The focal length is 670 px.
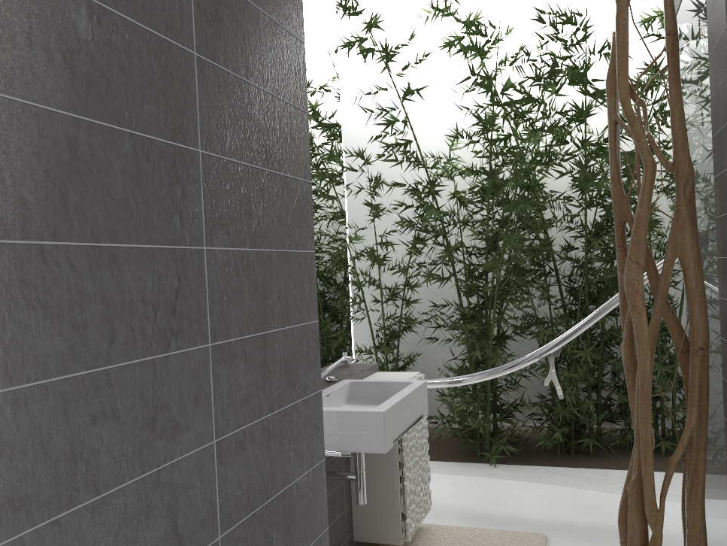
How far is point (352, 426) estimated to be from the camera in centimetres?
236

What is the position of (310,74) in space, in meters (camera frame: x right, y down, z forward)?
(-0.25, -0.94, 3.17)

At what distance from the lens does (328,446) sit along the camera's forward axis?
239 cm

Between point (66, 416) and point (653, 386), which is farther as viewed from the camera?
point (653, 386)

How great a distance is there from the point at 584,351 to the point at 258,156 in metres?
4.54

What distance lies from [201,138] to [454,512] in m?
3.19

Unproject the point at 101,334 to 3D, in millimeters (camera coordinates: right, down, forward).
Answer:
(-281, 66, 716)

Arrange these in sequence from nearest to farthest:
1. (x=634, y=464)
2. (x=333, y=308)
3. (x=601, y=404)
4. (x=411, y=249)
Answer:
(x=634, y=464)
(x=333, y=308)
(x=411, y=249)
(x=601, y=404)

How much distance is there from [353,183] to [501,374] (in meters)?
3.32

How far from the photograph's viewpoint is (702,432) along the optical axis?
6.83 ft

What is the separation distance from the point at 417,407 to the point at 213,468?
6.30 feet

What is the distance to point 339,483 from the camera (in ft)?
9.67

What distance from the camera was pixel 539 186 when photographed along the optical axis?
5.92 meters

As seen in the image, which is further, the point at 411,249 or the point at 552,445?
the point at 411,249

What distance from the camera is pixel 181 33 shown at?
886 millimetres

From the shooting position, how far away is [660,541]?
2.09 metres

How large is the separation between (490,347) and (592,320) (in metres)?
1.50

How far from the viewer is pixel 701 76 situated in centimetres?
240

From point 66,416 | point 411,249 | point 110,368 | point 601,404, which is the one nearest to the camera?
point 66,416

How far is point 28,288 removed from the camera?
24.6 inches

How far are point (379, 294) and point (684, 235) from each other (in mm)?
4621

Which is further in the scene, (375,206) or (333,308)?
(375,206)

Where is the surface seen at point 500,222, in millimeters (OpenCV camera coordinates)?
(1156, -429, 5640)
